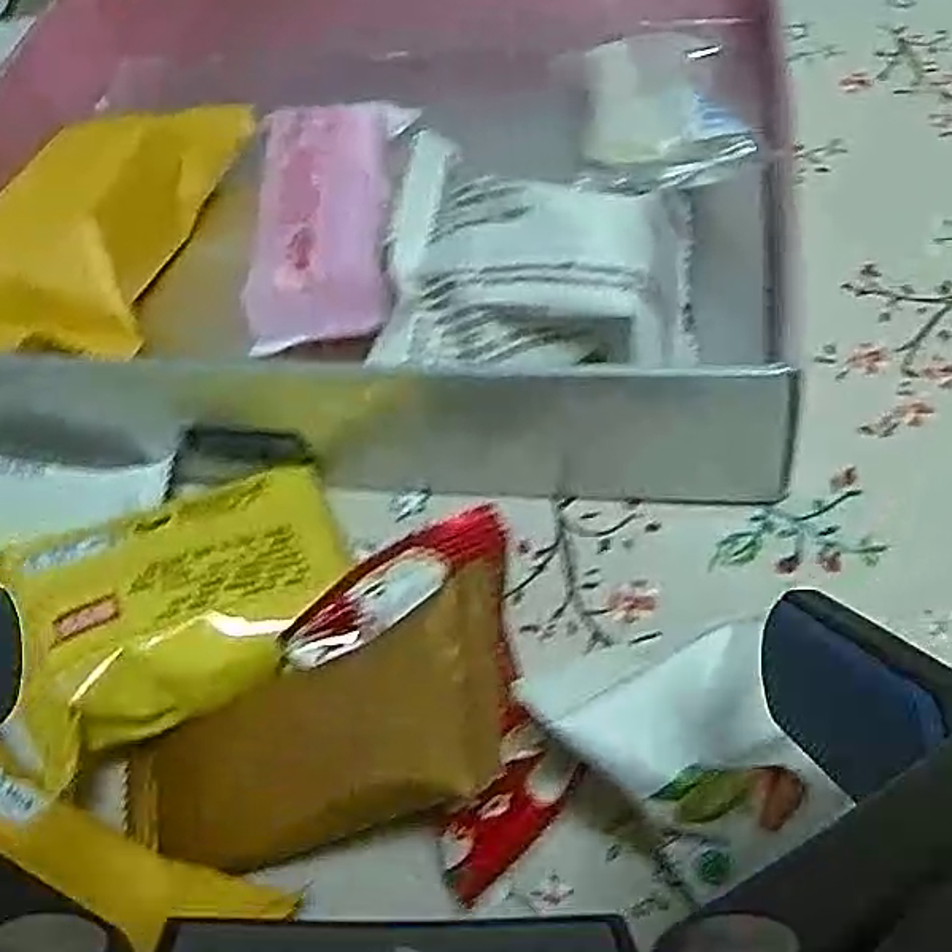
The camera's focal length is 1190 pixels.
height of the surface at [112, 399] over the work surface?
0.034 m
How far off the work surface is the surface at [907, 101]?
0.000 m
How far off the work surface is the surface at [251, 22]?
0.015 m
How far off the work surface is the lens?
0.232 m
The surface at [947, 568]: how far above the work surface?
0.000 m
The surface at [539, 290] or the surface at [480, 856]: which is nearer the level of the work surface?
The surface at [480, 856]
